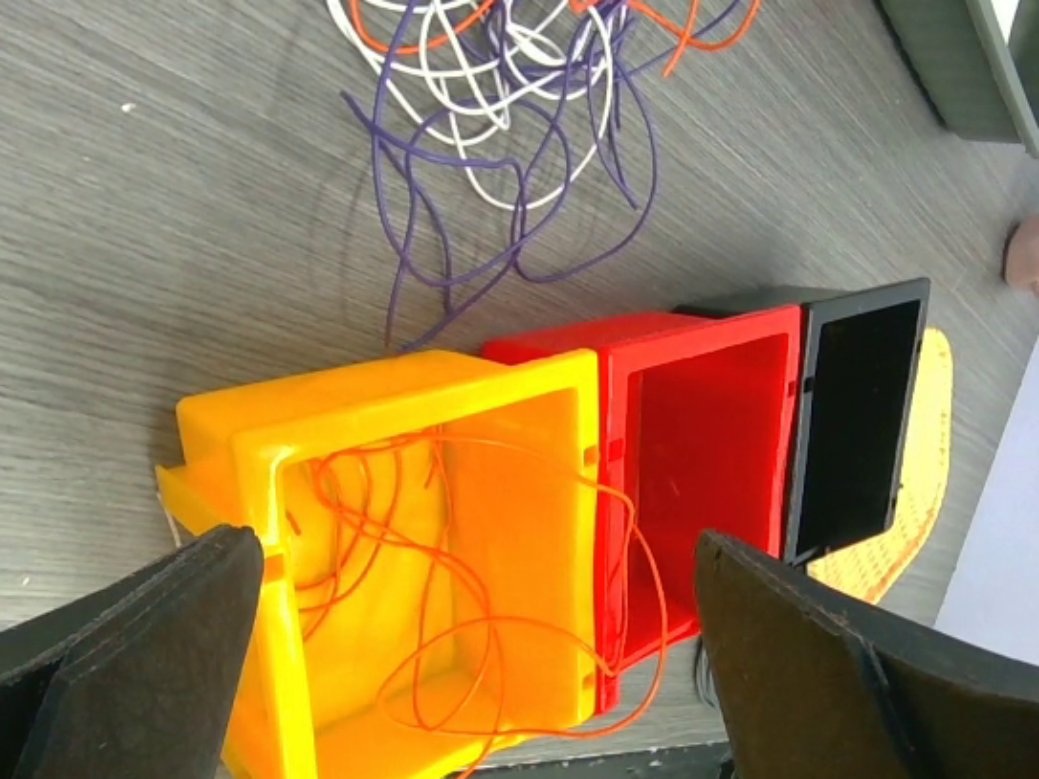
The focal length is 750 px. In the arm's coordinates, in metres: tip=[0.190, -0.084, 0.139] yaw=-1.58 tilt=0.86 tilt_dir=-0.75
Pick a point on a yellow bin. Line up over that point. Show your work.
Yellow bin: at (301, 760)
Where the gripper would land: (230, 415)
Gap right in the picture ≈ -0.017 m (measured parallel to the ground, though from here the point appears right of the landing spot)
Gap up in the picture ≈ -0.077 m
Picture right, in the arm's axes = (cos(yaw), sin(yaw)) = (cos(-1.58), sin(-1.58)) = (-0.009, -1.000)
Picture up, in the arm's axes = (-sin(yaw), cos(yaw)) = (1.000, -0.009)
Move = gap right × picture right + gap up × picture up = -0.017 × (-0.009, -1.000) + (-0.077) × (1.000, -0.009) = (-0.077, 0.018) m
Goal = tip + move = (0.190, -0.084) + (-0.077, 0.018) = (0.113, -0.066) m
Distance to move = √((-0.077)² + 0.018²) = 0.079 m
Lined up before the move (within 0.02 m)? 0.079 ≥ 0.02, so no
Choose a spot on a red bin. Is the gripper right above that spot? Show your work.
Red bin: at (695, 391)
Where the gripper would land: (230, 415)
Gap right in the picture ≈ 0.203 m
Gap up in the picture ≈ -0.012 m (measured parallel to the ground, though from here the point appears above the landing spot)
Picture right, in the arm's axes = (cos(yaw), sin(yaw)) = (cos(-1.58), sin(-1.58)) = (-0.009, -1.000)
Picture up, in the arm's axes = (-sin(yaw), cos(yaw)) = (1.000, -0.009)
Move = gap right × picture right + gap up × picture up = 0.203 × (-0.009, -1.000) + (-0.012) × (1.000, -0.009) = (-0.014, -0.203) m
Goal = tip + move = (0.190, -0.084) + (-0.014, -0.203) = (0.176, -0.287) m
Distance to move = √((-0.014)² + (-0.203)²) = 0.203 m
Lined up (within 0.02 m)? 0.203 ≥ 0.02, so no
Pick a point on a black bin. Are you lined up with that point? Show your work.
Black bin: at (862, 333)
Where the gripper would land: (230, 415)
Gap right in the picture ≈ 0.320 m
Gap up in the picture ≈ 0.007 m
Picture right, in the arm's axes = (cos(yaw), sin(yaw)) = (cos(-1.58), sin(-1.58)) = (-0.009, -1.000)
Picture up, in the arm's axes = (-sin(yaw), cos(yaw)) = (1.000, -0.009)
Move = gap right × picture right + gap up × picture up = 0.320 × (-0.009, -1.000) + 0.007 × (1.000, -0.009) = (0.004, -0.320) m
Goal = tip + move = (0.190, -0.084) + (0.004, -0.320) = (0.194, -0.404) m
Distance to move = √(0.004² + (-0.320)²) = 0.320 m
Lined up (within 0.02 m)? 0.320 ≥ 0.02, so no
